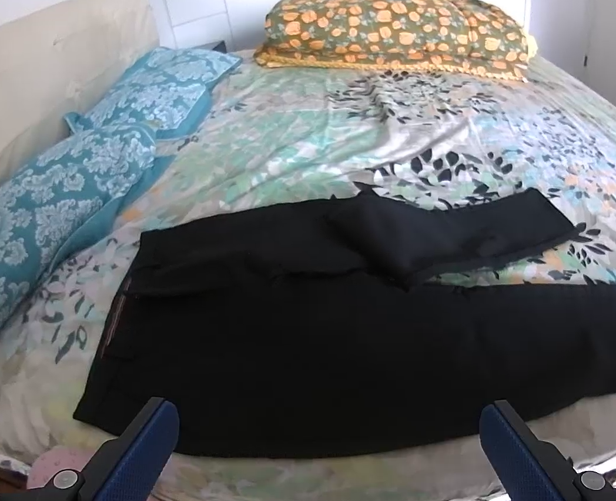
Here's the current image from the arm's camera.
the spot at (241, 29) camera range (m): 2.089
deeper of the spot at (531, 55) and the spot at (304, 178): spot at (531, 55)
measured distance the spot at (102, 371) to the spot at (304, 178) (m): 0.478
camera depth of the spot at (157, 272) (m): 0.506
